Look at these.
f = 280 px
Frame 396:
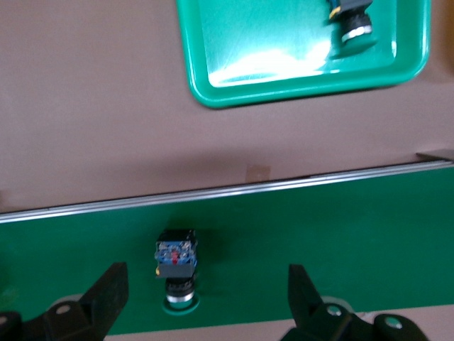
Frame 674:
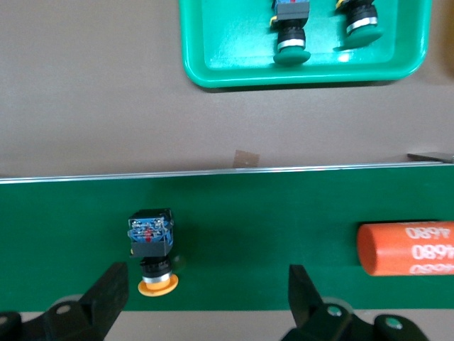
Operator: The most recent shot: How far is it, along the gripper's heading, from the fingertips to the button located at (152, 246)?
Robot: Around 8.2 centimetres
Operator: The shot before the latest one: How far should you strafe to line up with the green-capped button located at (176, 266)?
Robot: Left 3.7 centimetres
